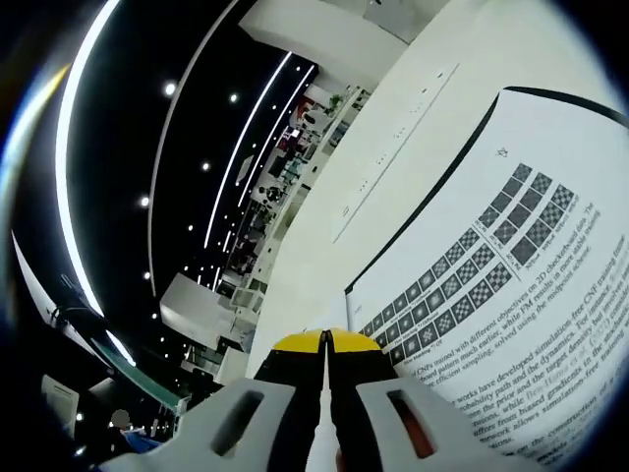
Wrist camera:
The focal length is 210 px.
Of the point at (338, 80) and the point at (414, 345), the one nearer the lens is the point at (414, 345).
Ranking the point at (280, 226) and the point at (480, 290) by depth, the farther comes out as the point at (280, 226).
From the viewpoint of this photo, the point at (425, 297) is 0.11 meters away.
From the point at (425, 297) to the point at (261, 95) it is 5.36 meters.
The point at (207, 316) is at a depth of 3.59 meters.
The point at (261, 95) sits 3.91 meters from the camera.
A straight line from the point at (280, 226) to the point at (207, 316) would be 2.62 meters long.
